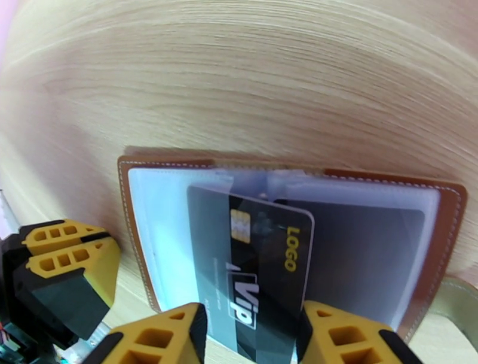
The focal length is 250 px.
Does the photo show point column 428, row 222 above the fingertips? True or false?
True.
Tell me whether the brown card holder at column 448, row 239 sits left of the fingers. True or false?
False.
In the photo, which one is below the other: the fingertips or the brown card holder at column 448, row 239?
The fingertips.
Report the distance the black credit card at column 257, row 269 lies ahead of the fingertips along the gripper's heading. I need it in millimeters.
7
